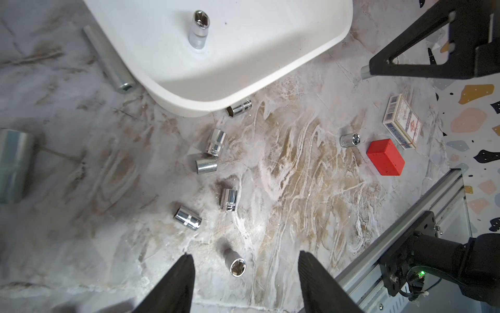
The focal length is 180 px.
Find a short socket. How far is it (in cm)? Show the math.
Position in the image: (217, 135)
Endpoints: (212, 155), (220, 130)
Size in pixels = √((220 − 212)² + (155 − 130)²) = 26 px
Real size ≈ 2.6 cm
Depth = focal length × real size ÷ size in pixels = 180 × 2.6 ÷ 26 = 18.0 cm
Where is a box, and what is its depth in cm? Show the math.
Position in the image: (401, 122)
Endpoints: (388, 103), (417, 143)
Size in pixels = √((417 − 388)² + (143 − 103)²) = 49 px
Real size ≈ 9.5 cm
Depth = focal length × real size ÷ size in pixels = 180 × 9.5 ÷ 49 = 34.9 cm
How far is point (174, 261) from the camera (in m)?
0.17
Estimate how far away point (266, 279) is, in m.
0.21
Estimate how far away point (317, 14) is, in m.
0.23
